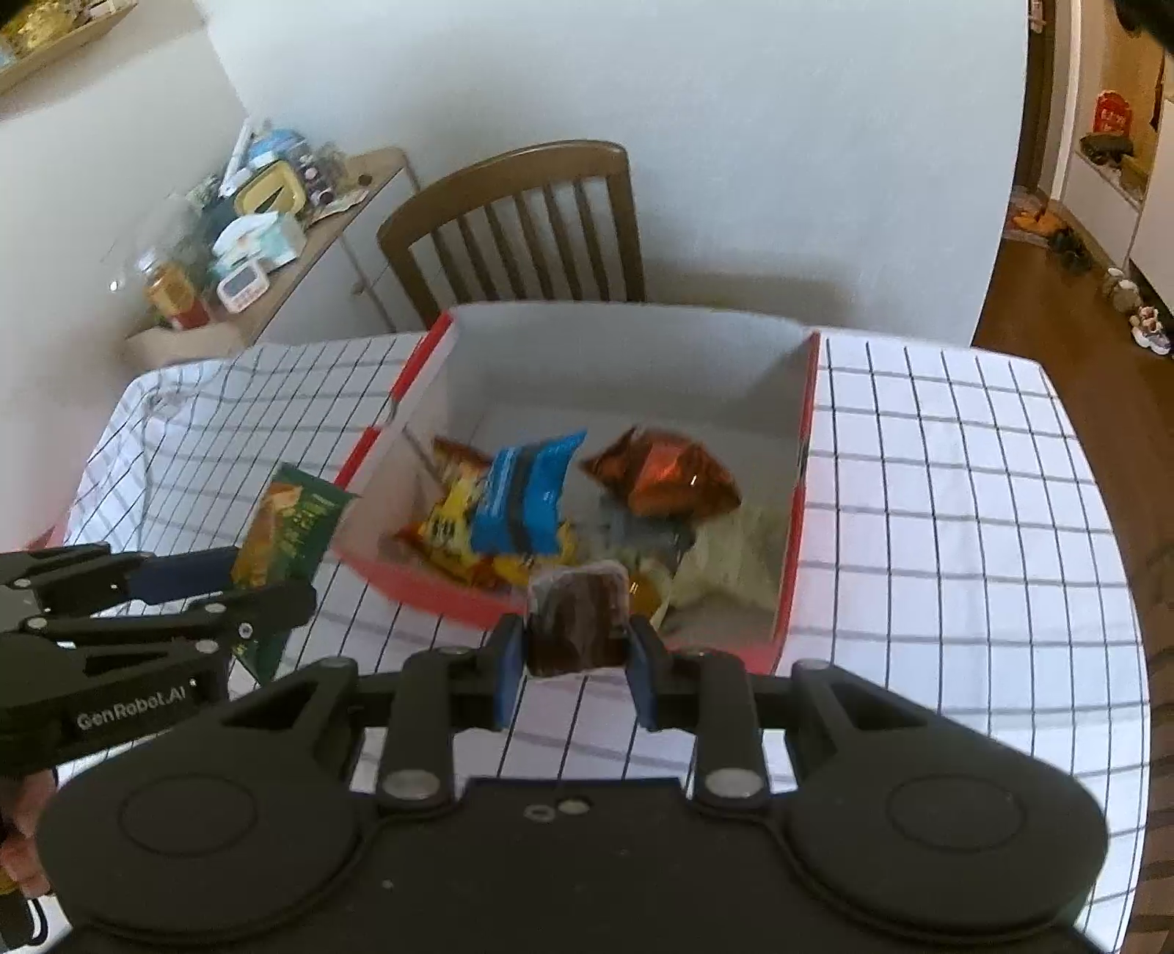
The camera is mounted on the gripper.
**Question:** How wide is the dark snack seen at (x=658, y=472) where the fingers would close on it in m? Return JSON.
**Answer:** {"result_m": 0.076}

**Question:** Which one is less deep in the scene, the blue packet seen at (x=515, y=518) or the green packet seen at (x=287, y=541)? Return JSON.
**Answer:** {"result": "green packet"}

